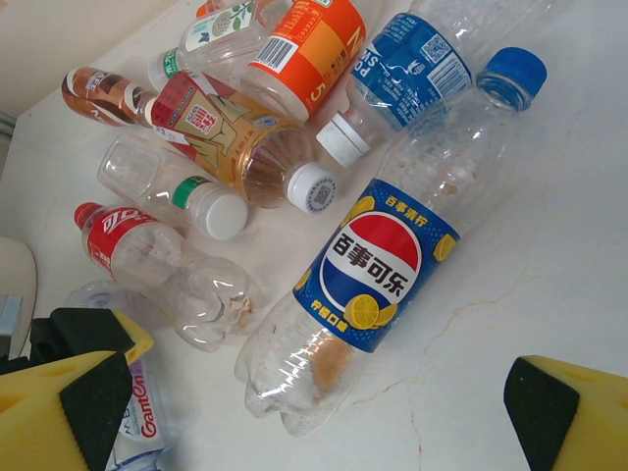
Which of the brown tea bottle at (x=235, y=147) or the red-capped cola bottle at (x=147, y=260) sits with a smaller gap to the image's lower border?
the red-capped cola bottle
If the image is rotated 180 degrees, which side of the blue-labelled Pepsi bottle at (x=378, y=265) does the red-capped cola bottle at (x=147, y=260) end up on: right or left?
right
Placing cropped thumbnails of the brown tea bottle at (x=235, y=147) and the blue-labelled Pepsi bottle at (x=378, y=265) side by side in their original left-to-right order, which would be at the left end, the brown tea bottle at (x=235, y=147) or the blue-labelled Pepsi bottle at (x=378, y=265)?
the brown tea bottle
